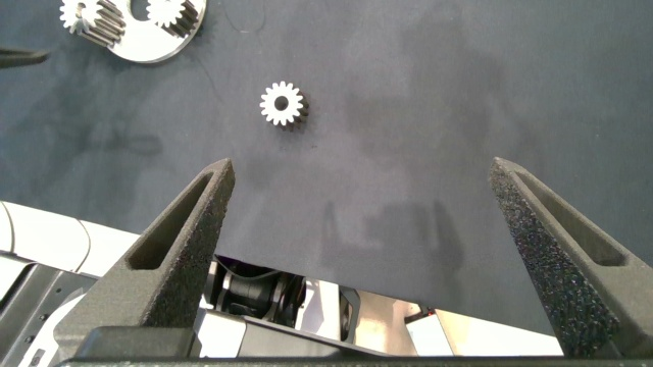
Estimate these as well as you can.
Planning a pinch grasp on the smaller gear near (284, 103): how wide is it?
approximately 4.3 cm
